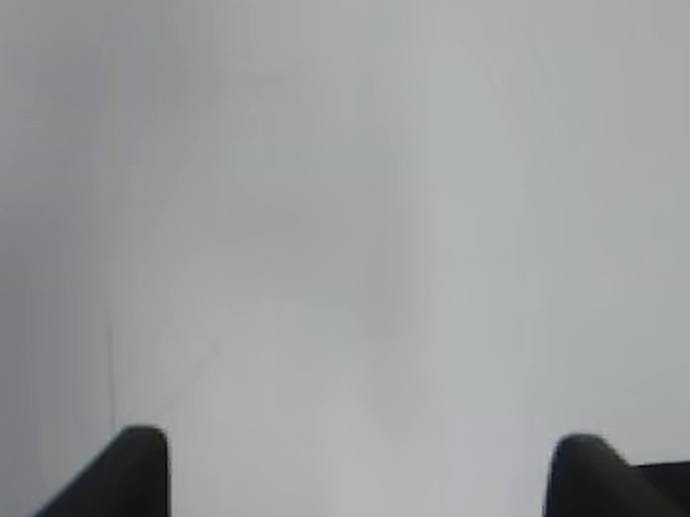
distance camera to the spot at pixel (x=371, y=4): 35.3 cm
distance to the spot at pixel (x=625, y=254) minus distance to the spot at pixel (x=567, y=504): 24.7 cm
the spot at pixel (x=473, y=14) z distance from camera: 35.5 cm
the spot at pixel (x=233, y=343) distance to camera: 34.5 cm
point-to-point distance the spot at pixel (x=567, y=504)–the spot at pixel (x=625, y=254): 26.1 cm
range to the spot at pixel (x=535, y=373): 34.9 cm
